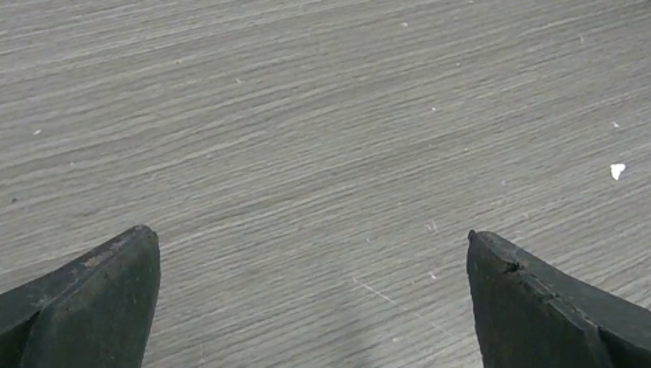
Find the distance between the point at (220, 298) and the camera. Measure in inches. Round it. Use a full sentence.
Seen from the camera, the point at (220, 298) lies at a depth of 9 in.
Tell me how far it is between the point at (342, 80) and the point at (631, 192). Measure in inches. Round it. Use a full sentence.
The actual distance between the point at (342, 80) and the point at (631, 192) is close to 6 in.
Please tell me the depth of the point at (230, 130) as seen from the camera. Measure in inches. Round it. Use a full sentence.
From the lens, the point at (230, 130) is about 11 in away.
Distance of the point at (618, 218) from the lens? Measure in inches. Round it. Use a full sentence.
From the lens, the point at (618, 218) is about 11 in away.
If I'm looking through this camera, how far away is the point at (434, 283)? Measure in inches. Round it. Use a full sentence.
The point at (434, 283) appears at a camera distance of 10 in.
From this vantage point, how far off is the point at (631, 192)? Measure in inches. Round it. Use a full sentence.
Measured from the camera, the point at (631, 192) is 11 in away.
Can you tell how far the point at (70, 100) is from the camera? Measure in inches. Round it. Use a full sentence.
From the lens, the point at (70, 100) is about 10 in away.
What's the 3D distance the point at (230, 130) to the point at (434, 283)? Measure in inches. Round it. Use a full sentence.
A straight line from the point at (230, 130) to the point at (434, 283) would be 4 in long.
